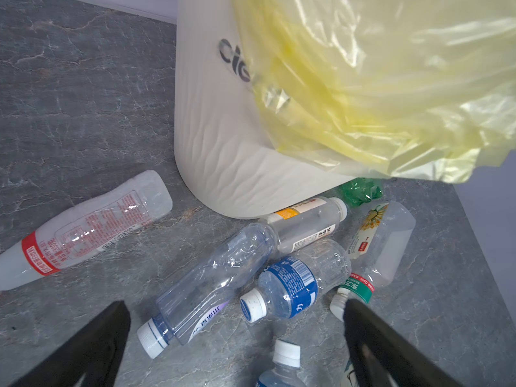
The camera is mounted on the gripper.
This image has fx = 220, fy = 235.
In the approach direction, what's the distance between the fingertips and the translucent yellow bag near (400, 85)?
(A) 0.052 metres (B) 0.027 metres (C) 0.100 metres
B
In the image from the wrist camera, what shift lines the gripper up on the translucent yellow bag?
(A) left: 0.064 metres, then up: 0.084 metres (B) left: 0.064 metres, then down: 0.084 metres (C) right: 0.064 metres, then down: 0.084 metres (D) right: 0.064 metres, then up: 0.084 metres
D
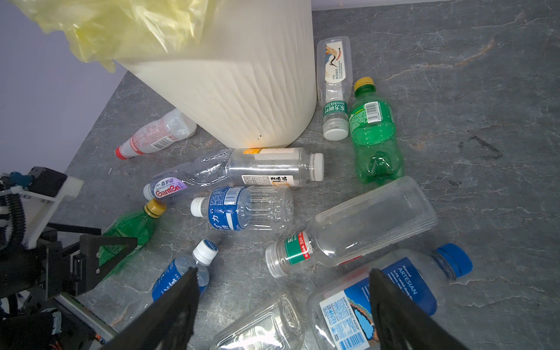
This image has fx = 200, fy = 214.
In the approach direction, what's the distance between the fingertips and the blue-capped bottle near (339, 305)?
(A) 0.060 metres (B) 0.262 metres (C) 0.126 metres
A
In the image from the wrist camera, what shift lines the gripper up on the blue-capped bottle near (339, 305)?
(A) right: 0.060 metres, then up: 0.124 metres (B) right: 0.060 metres, then down: 0.124 metres (C) left: 0.060 metres, then up: 0.124 metres (D) left: 0.060 metres, then down: 0.124 metres
B
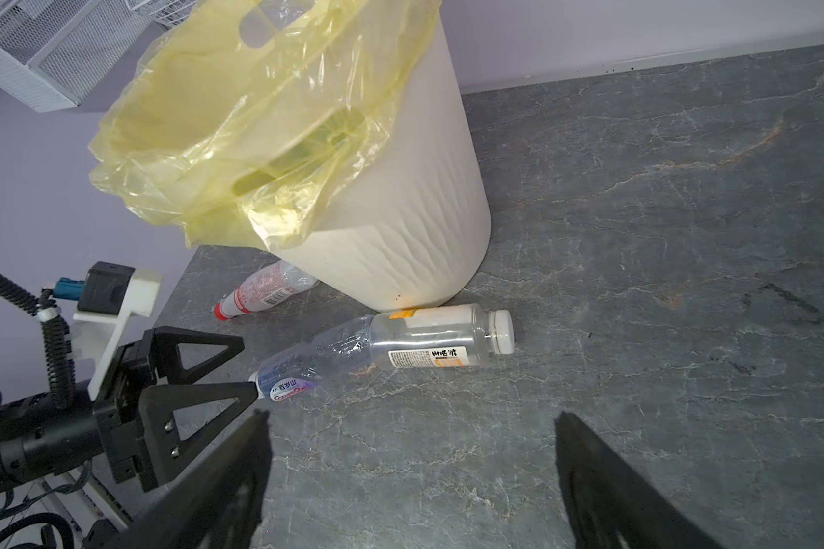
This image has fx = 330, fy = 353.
In the approach direction, what's the distance between the fingertips and the white cap near (500, 319)?
(A) 0.271 metres (B) 0.192 metres (C) 0.384 metres (D) 0.135 metres
B
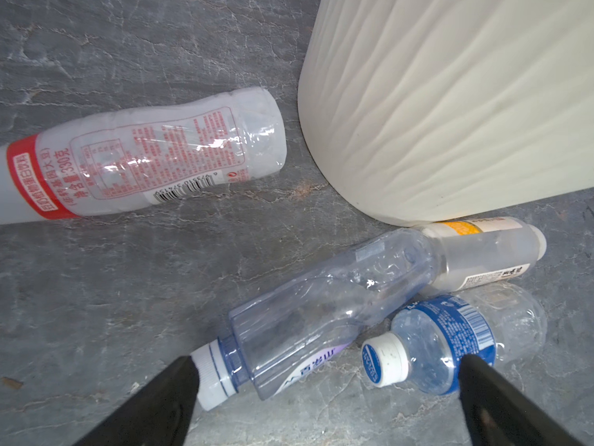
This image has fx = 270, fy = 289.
In the approach direction, what's the distance between the fingertips and the red label near (36, 192)?
(A) 0.070 metres (B) 0.031 metres (C) 0.046 metres (D) 0.020 metres
A
